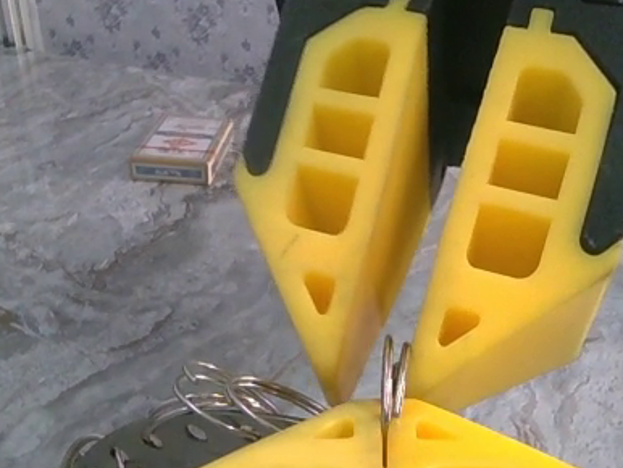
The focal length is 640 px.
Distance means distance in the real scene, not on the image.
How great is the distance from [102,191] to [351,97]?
38.8cm

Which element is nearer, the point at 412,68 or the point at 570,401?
the point at 412,68

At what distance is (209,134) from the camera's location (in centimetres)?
50.6

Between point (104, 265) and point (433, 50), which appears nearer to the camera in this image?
point (433, 50)

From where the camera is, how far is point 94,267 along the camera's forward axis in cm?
38.4

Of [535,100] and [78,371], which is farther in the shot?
[78,371]

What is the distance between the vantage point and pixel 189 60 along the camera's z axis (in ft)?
2.530

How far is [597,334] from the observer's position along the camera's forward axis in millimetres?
344

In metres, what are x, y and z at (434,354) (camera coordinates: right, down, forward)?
(0.018, 0.017, 0.091)

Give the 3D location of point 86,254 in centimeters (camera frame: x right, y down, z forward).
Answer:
(-13.4, 1.2, 39.5)

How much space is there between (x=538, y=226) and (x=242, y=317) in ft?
0.887

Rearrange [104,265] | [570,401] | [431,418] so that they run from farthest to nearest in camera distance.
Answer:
[104,265], [570,401], [431,418]

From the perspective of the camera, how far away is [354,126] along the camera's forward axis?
0.104m

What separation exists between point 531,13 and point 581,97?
0.017 m

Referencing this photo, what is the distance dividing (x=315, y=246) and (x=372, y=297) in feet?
0.051

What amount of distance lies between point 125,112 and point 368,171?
1.729 feet

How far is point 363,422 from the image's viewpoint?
0.275 feet

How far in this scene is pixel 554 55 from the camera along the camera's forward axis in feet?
0.314

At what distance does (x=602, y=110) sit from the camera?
0.092 metres

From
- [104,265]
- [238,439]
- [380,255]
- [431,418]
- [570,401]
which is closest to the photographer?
[431,418]

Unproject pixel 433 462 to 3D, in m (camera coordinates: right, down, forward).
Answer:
(0.014, 0.026, 0.072)

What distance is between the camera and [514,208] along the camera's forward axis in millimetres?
92

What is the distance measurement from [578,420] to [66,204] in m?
0.344
